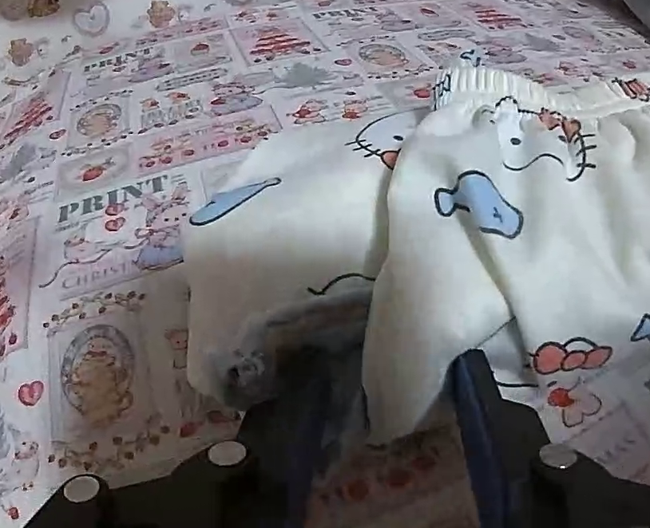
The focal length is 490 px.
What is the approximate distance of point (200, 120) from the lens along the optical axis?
237 mm

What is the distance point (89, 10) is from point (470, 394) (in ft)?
1.30

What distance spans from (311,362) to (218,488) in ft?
0.14

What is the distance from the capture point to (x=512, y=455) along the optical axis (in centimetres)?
7.6

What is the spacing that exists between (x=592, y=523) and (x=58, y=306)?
0.17 m

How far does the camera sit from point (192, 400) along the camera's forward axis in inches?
5.35

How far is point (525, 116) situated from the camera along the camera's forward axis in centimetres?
12.6

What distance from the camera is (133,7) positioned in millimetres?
337

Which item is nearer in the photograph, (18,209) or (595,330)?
(595,330)

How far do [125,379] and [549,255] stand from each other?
125mm

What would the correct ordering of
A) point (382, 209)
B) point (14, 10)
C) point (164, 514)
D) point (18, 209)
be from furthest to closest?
point (14, 10), point (18, 209), point (382, 209), point (164, 514)

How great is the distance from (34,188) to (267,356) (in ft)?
0.57

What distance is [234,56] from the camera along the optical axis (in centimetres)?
28.7

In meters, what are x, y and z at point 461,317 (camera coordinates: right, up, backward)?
(0.029, -0.012, -0.104)

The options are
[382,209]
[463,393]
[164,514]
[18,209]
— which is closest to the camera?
[164,514]

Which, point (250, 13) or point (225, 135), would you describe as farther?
point (250, 13)

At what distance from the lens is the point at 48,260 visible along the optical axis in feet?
0.58

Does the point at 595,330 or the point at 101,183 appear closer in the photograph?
the point at 595,330

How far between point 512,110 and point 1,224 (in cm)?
22.4

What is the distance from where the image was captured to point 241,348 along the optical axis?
0.11 meters

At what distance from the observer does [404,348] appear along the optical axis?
0.350 feet

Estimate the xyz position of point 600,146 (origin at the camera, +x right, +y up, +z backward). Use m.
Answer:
(0.076, 0.032, -0.118)

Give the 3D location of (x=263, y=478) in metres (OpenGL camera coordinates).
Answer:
(-0.011, -0.036, -0.077)
